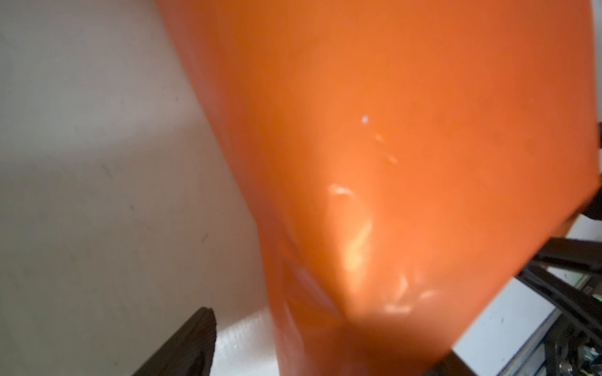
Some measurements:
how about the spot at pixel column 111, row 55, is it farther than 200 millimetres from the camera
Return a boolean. false
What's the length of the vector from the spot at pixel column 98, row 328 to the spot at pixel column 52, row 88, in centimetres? I get 8.4 centimetres.
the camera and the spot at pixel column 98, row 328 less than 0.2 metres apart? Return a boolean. true
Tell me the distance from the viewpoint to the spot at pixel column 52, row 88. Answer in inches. It's roughly 3.3 inches from the lens.
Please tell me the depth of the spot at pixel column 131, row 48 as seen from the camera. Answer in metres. Around 0.091 metres.
